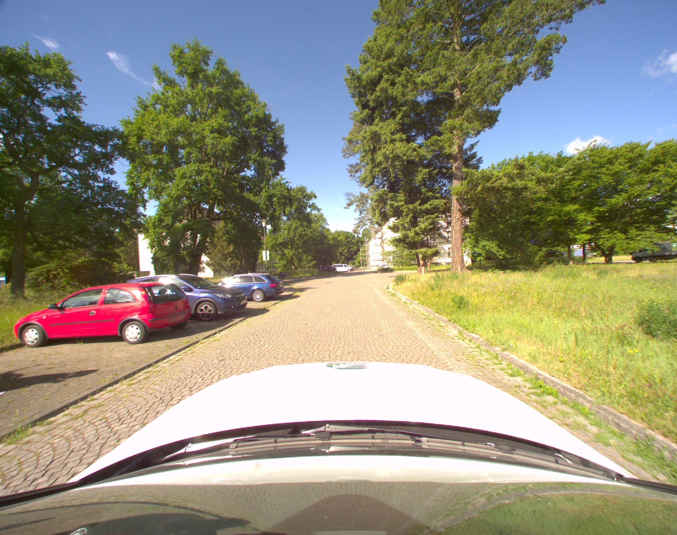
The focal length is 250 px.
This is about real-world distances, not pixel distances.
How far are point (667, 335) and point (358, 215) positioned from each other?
23.6 m

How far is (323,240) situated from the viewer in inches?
3055

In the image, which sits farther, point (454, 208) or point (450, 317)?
point (454, 208)

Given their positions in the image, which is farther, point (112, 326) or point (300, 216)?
point (300, 216)

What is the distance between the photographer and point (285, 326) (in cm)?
700

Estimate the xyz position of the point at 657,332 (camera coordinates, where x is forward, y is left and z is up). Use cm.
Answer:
(386, -479, -100)

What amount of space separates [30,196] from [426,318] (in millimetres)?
27324

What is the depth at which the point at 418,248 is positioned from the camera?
20.7 metres

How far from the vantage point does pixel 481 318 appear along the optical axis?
5728mm

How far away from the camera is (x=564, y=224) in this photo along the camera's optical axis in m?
23.4

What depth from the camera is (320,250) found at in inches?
3116

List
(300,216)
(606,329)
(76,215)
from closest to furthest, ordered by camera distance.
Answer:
(606,329), (76,215), (300,216)

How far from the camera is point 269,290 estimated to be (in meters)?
13.0

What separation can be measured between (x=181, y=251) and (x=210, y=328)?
2143 cm

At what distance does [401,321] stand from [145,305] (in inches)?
252

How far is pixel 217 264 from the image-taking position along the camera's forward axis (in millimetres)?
45770

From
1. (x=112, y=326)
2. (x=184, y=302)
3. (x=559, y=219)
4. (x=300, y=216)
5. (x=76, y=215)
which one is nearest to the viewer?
(x=112, y=326)

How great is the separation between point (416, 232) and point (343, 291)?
7442 mm

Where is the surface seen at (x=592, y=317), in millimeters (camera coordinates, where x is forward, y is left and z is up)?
(5029, -4946, -1009)

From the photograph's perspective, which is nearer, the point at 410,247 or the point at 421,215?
the point at 421,215

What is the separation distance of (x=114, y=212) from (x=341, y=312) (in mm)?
19106

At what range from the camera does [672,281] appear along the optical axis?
30.1 feet

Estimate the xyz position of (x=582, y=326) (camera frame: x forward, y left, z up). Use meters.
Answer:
(4.32, -4.08, -1.03)
